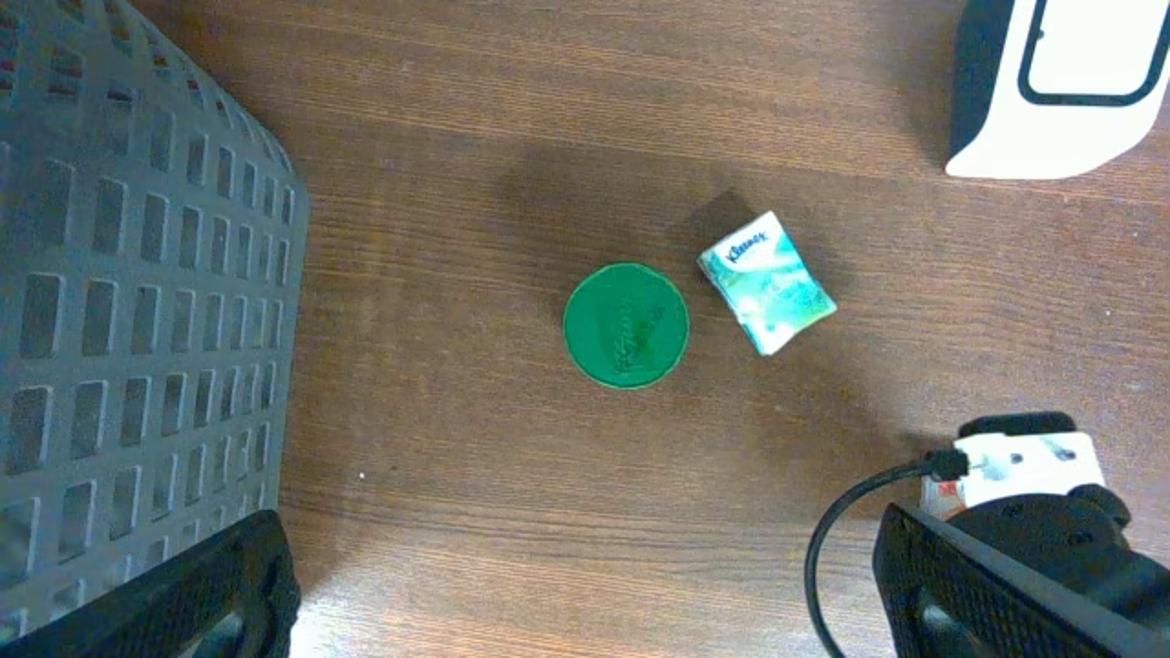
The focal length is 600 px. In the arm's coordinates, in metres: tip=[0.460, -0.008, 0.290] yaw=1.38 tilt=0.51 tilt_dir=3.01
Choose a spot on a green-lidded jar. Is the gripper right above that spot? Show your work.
Green-lidded jar: pixel (627, 320)
Going straight down, the gripper lands at: (598, 403)
Offset right in the image ~ 0.016 m
Offset up in the image ~ 0.049 m
Image right, in the arm's axes = (cos(yaw), sin(yaw)) = (cos(1.38), sin(1.38)) = (0.190, 0.982)
Image up, in the arm's axes = (-sin(yaw), cos(yaw)) = (-0.982, 0.190)
Move = offset right * image right + offset up * image up = 0.016 * (0.190, 0.982) + 0.049 * (-0.982, 0.190) = (-0.045, 0.025) m
Goal = tip + move = (0.460, -0.008) + (-0.045, 0.025) = (0.415, 0.017) m
Distance to move = sqrt((-0.045)**2 + 0.025**2) = 0.051 m
Lined up (within 0.02 m)? 0.051 >= 0.02, so no
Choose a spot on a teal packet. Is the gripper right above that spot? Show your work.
Teal packet: pixel (754, 265)
Going straight down, the gripper lands at: (598, 403)
Offset right in the image ~ 0.094 m
Offset up in the image ~ 0.086 m
Image right, in the arm's axes = (cos(yaw), sin(yaw)) = (cos(1.38), sin(1.38)) = (0.190, 0.982)
Image up, in the arm's axes = (-sin(yaw), cos(yaw)) = (-0.982, 0.190)
Move = offset right * image right + offset up * image up = 0.094 * (0.190, 0.982) + 0.086 * (-0.982, 0.190) = (-0.067, 0.109) m
Goal = tip + move = (0.460, -0.008) + (-0.067, 0.109) = (0.393, 0.101) m
Distance to move = sqrt((-0.067)**2 + 0.109**2) = 0.128 m
Lined up (within 0.02 m)? 0.128 >= 0.02, so no
